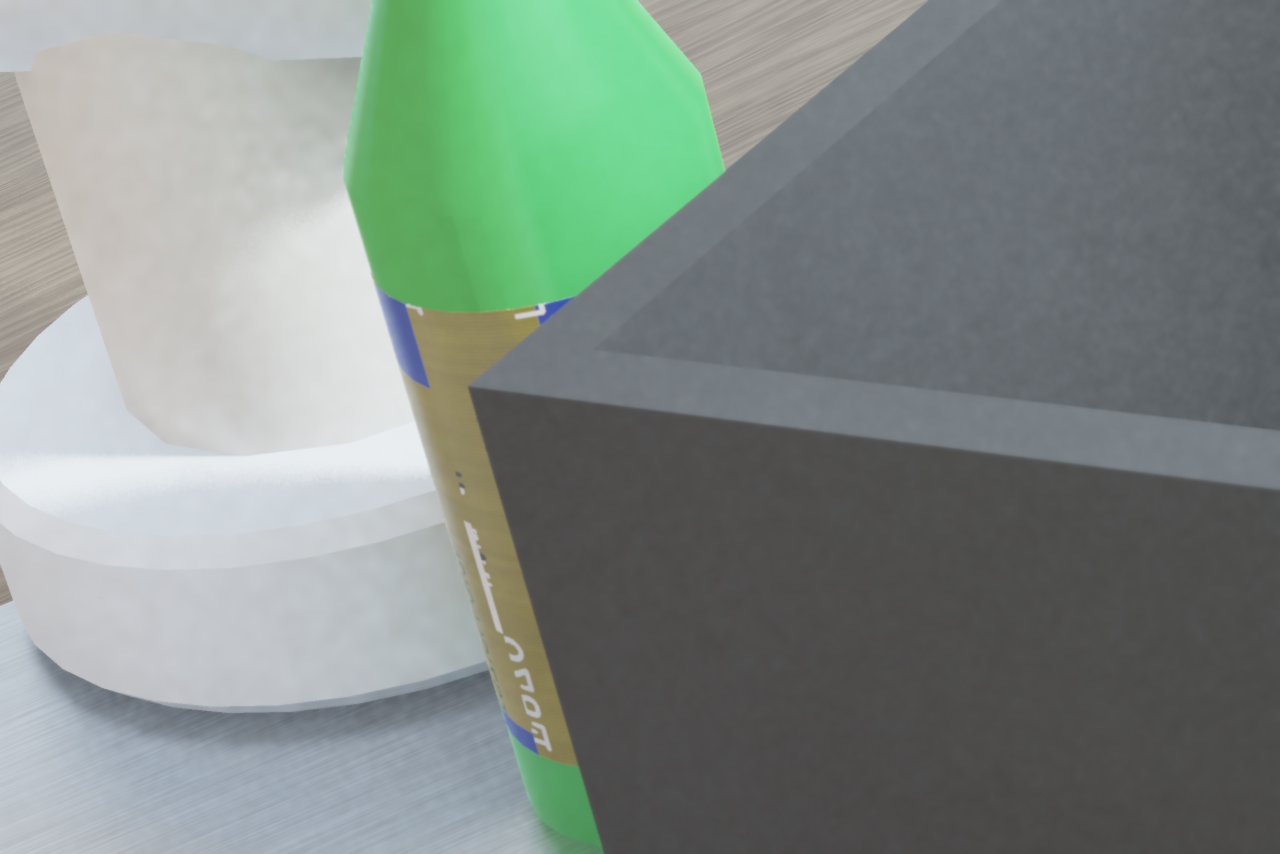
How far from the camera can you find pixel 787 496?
0.530m

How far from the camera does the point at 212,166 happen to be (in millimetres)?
718

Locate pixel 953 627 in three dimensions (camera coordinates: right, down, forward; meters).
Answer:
(0.037, 0.024, 0.525)

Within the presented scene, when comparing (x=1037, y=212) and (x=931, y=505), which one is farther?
(x=1037, y=212)

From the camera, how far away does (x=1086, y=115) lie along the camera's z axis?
2.103 ft

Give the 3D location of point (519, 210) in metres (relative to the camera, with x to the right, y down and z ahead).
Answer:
(-0.017, -0.031, 0.623)

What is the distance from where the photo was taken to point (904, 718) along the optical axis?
538 mm

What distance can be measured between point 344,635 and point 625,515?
0.597 feet

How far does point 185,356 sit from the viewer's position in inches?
29.16

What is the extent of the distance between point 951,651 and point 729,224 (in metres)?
0.077

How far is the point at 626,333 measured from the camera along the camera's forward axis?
1.835 feet

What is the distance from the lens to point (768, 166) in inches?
23.22

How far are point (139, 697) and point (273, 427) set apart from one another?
0.051 metres

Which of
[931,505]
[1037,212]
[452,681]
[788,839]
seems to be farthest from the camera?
[452,681]

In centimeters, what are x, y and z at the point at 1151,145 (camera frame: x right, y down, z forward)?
(7.6, -4.2, 65.6)

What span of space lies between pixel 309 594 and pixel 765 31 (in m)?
0.266

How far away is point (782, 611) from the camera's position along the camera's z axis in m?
0.541

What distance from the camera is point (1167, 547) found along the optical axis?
1.634ft

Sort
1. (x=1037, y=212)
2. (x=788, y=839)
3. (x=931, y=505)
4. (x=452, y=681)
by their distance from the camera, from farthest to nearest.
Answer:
(x=452, y=681), (x=1037, y=212), (x=788, y=839), (x=931, y=505)

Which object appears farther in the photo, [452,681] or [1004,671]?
[452,681]

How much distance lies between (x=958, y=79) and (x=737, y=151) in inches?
11.17

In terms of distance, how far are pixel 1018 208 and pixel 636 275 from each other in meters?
0.081
